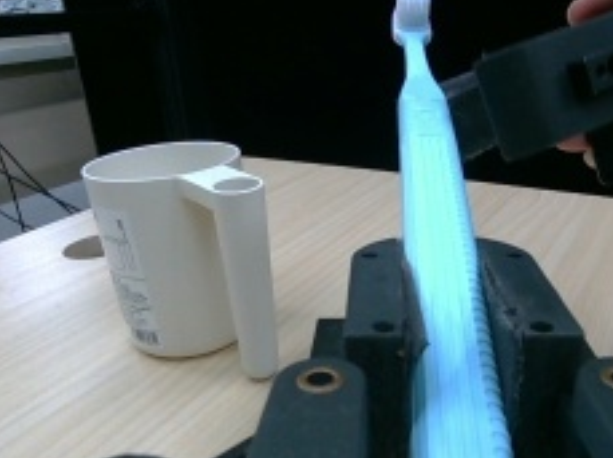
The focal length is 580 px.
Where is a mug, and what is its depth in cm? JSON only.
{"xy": [175, 199], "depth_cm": 26.2}
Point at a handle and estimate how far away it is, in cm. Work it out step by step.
Location: (218, 186)
Edges: (216, 167), (278, 349)
Size in pixels = sqrt((278 - 216)**2 + (349 - 167)**2) = 192 px
Real size ~ 9.0 cm
Distance from the camera = focal length * real size / size in pixels = 580 * 9.0 / 192 = 27.2 cm
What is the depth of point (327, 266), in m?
0.40
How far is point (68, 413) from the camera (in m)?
0.26
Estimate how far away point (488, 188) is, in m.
0.53
